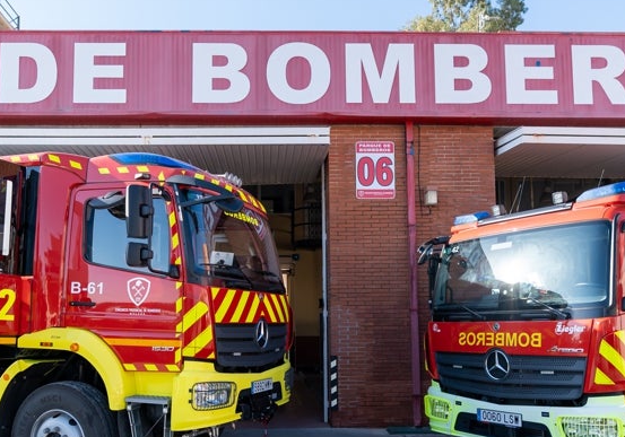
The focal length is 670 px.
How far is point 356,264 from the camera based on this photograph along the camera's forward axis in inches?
395

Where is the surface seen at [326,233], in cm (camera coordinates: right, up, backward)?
(19, -25, -1061)

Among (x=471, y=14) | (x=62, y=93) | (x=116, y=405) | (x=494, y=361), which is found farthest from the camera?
(x=471, y=14)

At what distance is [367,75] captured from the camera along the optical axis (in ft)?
34.2

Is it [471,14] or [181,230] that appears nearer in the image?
[181,230]

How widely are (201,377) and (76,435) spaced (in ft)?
4.03

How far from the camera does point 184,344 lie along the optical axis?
218 inches

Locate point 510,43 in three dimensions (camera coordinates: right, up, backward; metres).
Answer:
(2.95, 2.60, -10.72)

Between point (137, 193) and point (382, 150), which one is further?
point (382, 150)

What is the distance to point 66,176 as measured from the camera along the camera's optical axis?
6.19 m

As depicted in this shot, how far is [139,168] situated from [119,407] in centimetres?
215

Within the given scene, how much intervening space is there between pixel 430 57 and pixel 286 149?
256cm

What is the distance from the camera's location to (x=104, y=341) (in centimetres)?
563

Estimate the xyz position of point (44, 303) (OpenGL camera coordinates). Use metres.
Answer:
(-2.48, -0.78, -5.94)

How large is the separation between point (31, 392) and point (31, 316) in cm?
71

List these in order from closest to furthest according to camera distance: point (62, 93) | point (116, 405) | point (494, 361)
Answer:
point (116, 405) → point (494, 361) → point (62, 93)

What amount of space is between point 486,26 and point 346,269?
101 ft

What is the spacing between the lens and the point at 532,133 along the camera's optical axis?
404 inches

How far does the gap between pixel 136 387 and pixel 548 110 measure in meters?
7.74

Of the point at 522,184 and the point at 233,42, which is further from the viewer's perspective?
the point at 522,184

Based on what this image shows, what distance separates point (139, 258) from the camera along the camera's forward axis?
18.2 feet

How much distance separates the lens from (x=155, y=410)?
5619mm

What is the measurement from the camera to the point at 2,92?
979 cm
